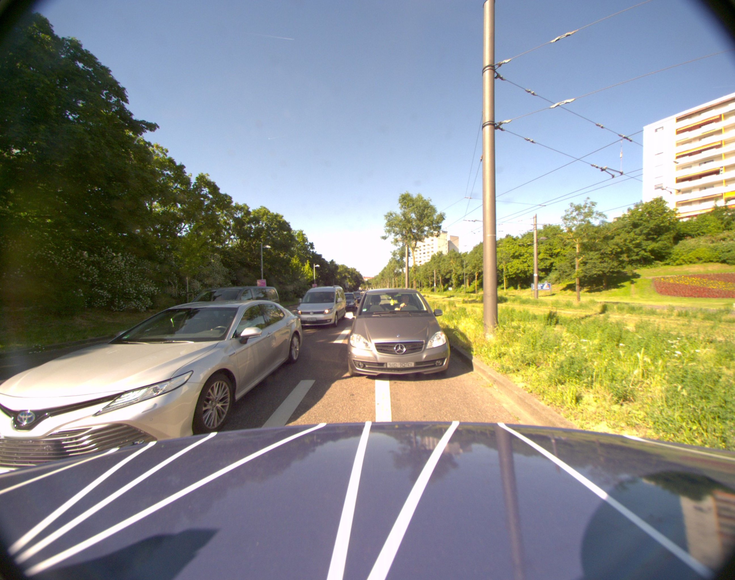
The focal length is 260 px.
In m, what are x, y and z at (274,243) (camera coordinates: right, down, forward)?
(-12.70, -6.59, 34.84)

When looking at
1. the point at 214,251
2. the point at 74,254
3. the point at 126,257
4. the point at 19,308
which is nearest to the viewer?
the point at 19,308

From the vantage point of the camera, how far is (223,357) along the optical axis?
3261 mm

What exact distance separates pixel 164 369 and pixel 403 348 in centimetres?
306

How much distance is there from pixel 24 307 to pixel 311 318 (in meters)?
13.0

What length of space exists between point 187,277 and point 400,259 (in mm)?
21031

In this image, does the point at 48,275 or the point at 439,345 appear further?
the point at 48,275

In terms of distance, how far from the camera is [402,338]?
4.34 meters

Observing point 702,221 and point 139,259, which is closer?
point 139,259

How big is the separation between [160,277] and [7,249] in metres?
6.97

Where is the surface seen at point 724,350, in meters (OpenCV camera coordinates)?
(8.13, 1.31, 5.91)

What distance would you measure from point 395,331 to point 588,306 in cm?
1677

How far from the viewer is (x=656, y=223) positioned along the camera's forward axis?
33.8 meters

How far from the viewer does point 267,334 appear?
4.60 meters

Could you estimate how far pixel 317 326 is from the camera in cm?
1055

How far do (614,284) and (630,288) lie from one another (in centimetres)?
259

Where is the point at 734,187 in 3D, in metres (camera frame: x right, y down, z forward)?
(74.36, -21.49, 52.55)

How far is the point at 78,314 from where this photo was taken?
38.9 ft

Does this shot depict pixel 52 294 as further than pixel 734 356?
Yes

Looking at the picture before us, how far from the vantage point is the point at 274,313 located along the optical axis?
210 inches

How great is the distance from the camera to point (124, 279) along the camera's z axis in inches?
587

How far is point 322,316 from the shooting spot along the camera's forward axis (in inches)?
413

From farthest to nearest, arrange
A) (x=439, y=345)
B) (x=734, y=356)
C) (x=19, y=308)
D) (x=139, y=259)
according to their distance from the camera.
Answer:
(x=139, y=259) → (x=19, y=308) → (x=734, y=356) → (x=439, y=345)
